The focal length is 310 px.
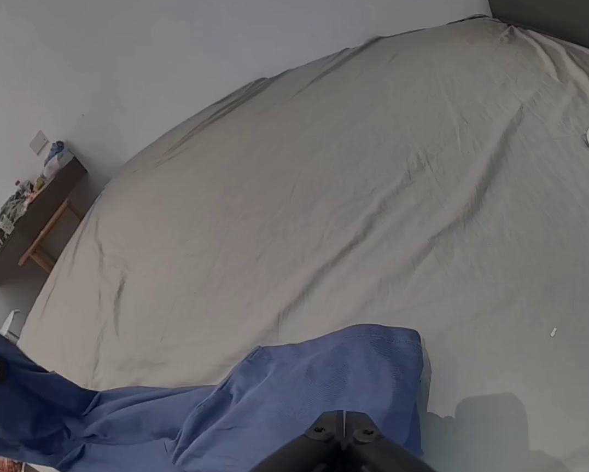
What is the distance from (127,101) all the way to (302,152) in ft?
4.419

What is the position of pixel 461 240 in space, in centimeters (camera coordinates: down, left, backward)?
(0.0, -17.2, -29.1)

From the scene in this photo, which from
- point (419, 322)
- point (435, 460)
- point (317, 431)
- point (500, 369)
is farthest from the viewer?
point (419, 322)

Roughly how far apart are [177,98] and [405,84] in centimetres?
119.2

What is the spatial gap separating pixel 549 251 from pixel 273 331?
299 mm

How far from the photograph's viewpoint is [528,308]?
207 mm

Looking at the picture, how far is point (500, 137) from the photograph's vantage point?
37.8 centimetres

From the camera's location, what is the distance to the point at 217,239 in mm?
509

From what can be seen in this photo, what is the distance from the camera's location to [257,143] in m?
0.745

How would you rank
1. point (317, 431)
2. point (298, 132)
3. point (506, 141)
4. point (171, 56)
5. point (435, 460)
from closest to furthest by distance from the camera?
point (317, 431) → point (435, 460) → point (506, 141) → point (298, 132) → point (171, 56)

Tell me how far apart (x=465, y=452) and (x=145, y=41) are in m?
1.732

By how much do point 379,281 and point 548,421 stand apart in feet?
0.670

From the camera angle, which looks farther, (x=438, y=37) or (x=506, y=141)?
(x=438, y=37)

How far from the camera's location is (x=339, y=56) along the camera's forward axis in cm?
111.4

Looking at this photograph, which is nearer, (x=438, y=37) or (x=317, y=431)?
(x=317, y=431)

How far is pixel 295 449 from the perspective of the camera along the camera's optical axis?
0.074 m

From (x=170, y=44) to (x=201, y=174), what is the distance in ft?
3.088

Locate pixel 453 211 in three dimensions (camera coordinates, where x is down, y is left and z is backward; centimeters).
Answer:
(-3.3, -17.9, -32.2)

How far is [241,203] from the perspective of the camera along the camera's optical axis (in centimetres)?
55.8

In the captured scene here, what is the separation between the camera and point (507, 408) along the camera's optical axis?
6.48 inches

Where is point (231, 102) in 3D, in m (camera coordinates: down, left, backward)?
(-0.574, 0.282, -1.262)

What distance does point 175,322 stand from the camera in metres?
0.415

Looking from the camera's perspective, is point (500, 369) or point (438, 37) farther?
point (438, 37)
